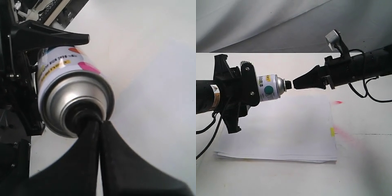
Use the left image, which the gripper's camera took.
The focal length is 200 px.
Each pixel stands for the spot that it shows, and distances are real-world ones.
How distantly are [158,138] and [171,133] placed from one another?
19 mm

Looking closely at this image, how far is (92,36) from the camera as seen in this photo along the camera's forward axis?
615 millimetres

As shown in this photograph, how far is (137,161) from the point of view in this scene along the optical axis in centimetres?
7.4

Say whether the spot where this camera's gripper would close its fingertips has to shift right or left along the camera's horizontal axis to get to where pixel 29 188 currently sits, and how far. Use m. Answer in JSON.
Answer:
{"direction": "left", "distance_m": 0.018}

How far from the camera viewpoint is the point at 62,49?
18.9 centimetres

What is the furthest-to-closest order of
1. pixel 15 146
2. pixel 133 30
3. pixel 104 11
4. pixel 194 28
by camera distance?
pixel 104 11 → pixel 15 146 → pixel 133 30 → pixel 194 28

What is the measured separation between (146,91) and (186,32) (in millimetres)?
121

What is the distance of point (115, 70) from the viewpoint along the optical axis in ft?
1.420

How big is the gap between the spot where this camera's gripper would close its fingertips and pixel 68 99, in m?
0.036

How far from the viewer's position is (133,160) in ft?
0.245

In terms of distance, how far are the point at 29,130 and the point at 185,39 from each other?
27.7 centimetres

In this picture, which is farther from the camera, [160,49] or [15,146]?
[15,146]

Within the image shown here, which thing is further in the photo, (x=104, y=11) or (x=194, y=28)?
(x=104, y=11)

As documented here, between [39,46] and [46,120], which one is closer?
[46,120]

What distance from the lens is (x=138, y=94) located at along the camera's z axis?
34.4cm

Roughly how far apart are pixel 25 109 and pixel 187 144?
0.195 m

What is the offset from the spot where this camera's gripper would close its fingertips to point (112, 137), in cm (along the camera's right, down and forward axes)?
(0.6, -1.0, -2.6)

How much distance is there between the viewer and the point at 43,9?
1.616 meters

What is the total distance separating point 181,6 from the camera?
38.1 centimetres

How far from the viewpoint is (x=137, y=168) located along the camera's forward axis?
0.224 feet

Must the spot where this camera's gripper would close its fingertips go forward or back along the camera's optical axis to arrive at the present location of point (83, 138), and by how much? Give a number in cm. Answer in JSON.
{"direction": "back", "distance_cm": 2.8}

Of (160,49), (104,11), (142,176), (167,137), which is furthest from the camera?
(104,11)

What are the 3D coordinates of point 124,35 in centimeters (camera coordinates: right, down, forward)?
(6.4, -15.2, 48.2)

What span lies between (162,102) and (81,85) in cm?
19.7

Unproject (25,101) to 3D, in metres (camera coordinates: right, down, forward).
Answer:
(-0.081, 0.004, 0.227)

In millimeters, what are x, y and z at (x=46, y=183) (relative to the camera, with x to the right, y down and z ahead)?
(-14, 23, 56)

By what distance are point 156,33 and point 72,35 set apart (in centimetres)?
24.4
